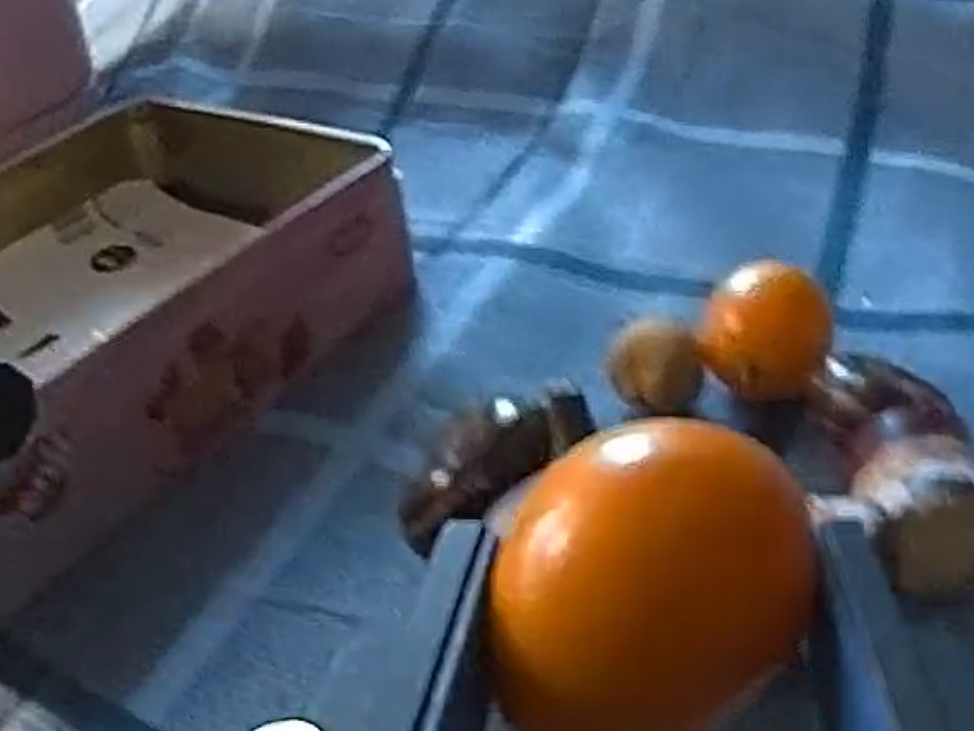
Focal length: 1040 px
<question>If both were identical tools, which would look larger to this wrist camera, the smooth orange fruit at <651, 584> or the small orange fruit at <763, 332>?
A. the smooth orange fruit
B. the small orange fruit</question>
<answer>A</answer>
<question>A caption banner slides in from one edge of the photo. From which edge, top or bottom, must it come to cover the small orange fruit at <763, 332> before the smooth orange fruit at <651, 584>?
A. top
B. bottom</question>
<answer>A</answer>
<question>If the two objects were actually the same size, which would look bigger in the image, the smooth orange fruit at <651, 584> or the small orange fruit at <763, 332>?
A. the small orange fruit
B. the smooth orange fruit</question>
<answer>B</answer>
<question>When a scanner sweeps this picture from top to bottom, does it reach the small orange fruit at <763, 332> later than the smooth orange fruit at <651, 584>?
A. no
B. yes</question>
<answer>A</answer>
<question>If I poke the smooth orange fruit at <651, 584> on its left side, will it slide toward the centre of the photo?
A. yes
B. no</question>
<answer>B</answer>
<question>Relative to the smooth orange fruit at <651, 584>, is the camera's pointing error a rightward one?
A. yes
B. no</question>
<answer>B</answer>
